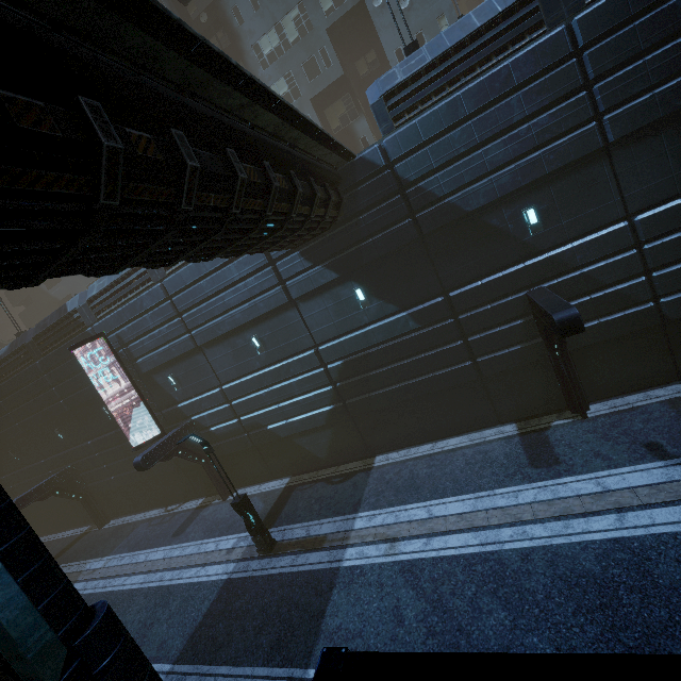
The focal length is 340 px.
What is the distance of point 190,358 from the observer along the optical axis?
58.6ft

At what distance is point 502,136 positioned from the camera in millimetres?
11023

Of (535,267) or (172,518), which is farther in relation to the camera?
(172,518)

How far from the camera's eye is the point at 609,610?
6828 mm

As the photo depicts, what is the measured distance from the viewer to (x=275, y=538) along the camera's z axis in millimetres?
13477

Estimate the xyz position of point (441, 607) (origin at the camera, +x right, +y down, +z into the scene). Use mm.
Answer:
(2473, 6556, 8375)

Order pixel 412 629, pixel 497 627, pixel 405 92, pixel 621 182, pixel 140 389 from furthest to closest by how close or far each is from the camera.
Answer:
pixel 140 389 > pixel 405 92 > pixel 621 182 > pixel 412 629 > pixel 497 627

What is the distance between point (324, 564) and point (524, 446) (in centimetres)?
812

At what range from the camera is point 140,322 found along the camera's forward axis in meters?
17.8

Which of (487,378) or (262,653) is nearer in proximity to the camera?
(262,653)

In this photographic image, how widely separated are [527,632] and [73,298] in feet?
81.7

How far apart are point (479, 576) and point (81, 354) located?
21.8 meters

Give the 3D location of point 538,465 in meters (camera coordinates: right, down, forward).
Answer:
(6.50, 4.09, 11.15)

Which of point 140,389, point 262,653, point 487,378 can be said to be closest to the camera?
point 262,653

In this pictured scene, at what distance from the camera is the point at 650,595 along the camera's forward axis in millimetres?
6750

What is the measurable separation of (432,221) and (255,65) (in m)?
23.3

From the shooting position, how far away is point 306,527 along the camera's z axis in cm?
1364

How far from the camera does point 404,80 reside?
11719 millimetres

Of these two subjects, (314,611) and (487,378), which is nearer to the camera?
(314,611)

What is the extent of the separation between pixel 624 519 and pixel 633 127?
10896 mm

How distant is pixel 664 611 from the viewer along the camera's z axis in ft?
21.1

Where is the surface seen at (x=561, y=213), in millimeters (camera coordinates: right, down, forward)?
(7330, -4222, 11305)

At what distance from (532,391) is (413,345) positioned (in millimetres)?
4910
